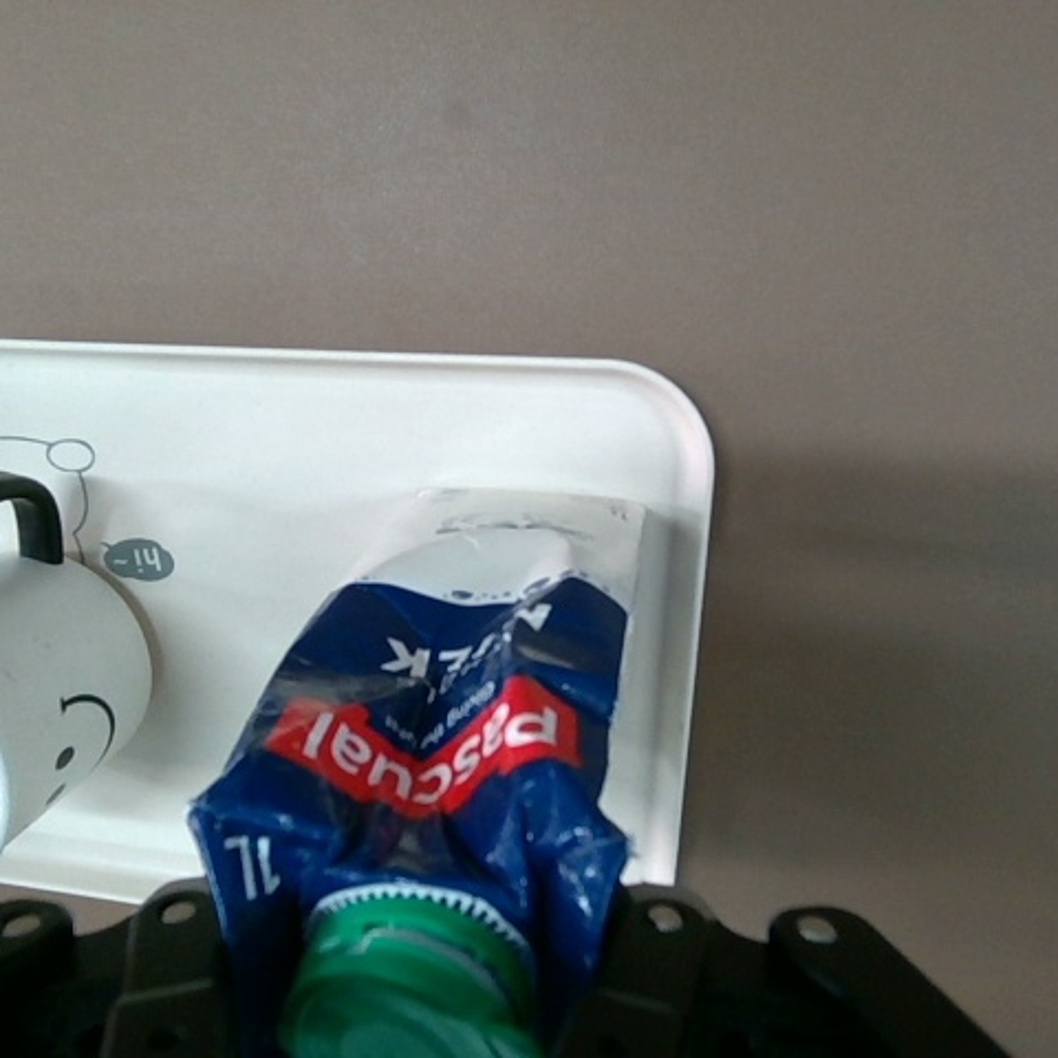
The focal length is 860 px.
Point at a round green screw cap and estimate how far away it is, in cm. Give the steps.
Position in the image: (411, 984)
Edge pixels: (296, 977), (532, 977)
Size in pixels = 532 − 296 = 236 px
Actual size ≈ 2.8 cm
Depth = focal length × actual size ÷ size in pixels = 860 × 2.8 ÷ 236 = 10.2 cm
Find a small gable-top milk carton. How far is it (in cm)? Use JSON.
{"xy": [444, 728], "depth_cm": 12.2}
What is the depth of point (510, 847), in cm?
10.5
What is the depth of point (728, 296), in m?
0.259
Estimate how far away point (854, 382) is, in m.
0.259
